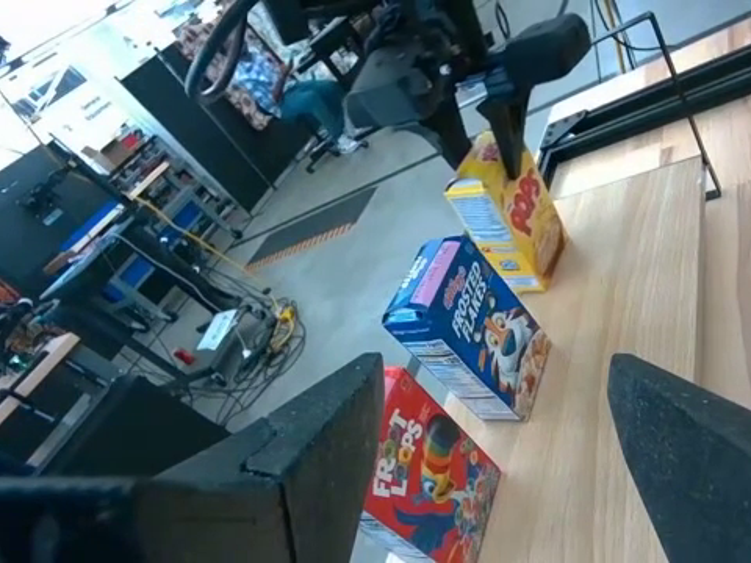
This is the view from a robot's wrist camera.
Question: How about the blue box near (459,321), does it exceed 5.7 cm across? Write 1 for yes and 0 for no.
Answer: 1

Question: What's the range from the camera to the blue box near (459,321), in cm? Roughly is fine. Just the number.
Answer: 32

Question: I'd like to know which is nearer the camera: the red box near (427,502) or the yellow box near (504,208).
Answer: red box

